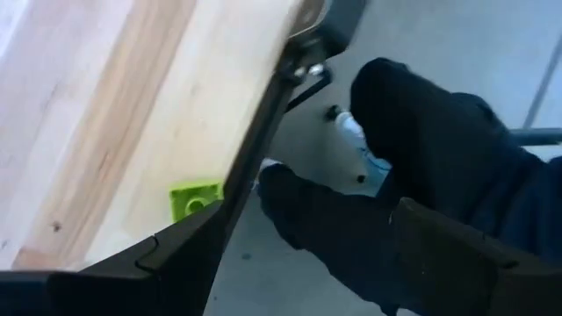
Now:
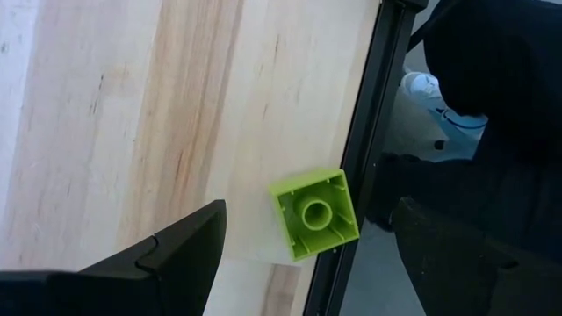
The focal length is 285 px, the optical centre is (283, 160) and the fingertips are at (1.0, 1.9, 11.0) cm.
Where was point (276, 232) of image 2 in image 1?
[168, 219]
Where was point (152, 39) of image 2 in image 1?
[102, 64]
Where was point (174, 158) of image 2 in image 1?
[101, 155]
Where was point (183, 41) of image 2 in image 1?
[125, 71]
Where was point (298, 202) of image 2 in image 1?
[188, 199]
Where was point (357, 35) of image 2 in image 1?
[252, 94]
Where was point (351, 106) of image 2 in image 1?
[239, 141]
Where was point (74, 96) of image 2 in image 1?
[29, 95]
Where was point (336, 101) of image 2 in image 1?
[229, 136]
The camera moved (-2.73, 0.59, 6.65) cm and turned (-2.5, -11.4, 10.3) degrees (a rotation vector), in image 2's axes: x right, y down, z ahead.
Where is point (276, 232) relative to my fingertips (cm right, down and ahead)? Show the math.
Same point in image 1: (168, 219)
Lens distortion: small
Without the rotation = (168, 219) rotated by (2.5, 11.4, -10.3) degrees = (241, 217)
Parallax in x = 241 - 276 = -35 px
Pixels from centre = 241 - 283 = -42 px
Depth = (focal length * move right - pixels from centre * move ahead) / parallax = (285 * (-2.73) - (-42) * 6.65) / (-35) = (-778.05 - (-279.3)) / (-35) = -498.75 / (-35) = 14.2 cm
Right of the camera = (x - centre x) * depth / focal length = (276 - 283) * 14.2 / 285 = -0.3 cm
Down from the camera = (y - centre y) * depth / focal length = (232 - 160) * 14.2 / 285 = 3.6 cm
From the fingertips = (right, down, depth) - fingertips = (-0.3, 3.6, 14.2) - (1.0, 1.9, 11.0) = (-1.3, 1.7, 3.2) cm
Would closing now pinch that exact spot? no
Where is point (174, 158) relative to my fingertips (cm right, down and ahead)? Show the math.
Same point in image 1: (101, 155)
Lens distortion: small, but there's too little parallax to triangulate reliably
Estimated depth ≈ 13.0 cm
Right of the camera = (x - centre x) * depth / focal length = (174 - 283) * 13.0 / 285 = -5.0 cm
Down from the camera = (y - centre y) * depth / focal length = (158 - 160) * 13.0 / 285 = -0.1 cm
From the fingertips = (right, down, depth) - fingertips = (-5.0, -0.1, 13.0) - (1.0, 1.9, 11.0) = (-6.0, -2.0, 2.0) cm
Would closing now pinch that exact spot? no
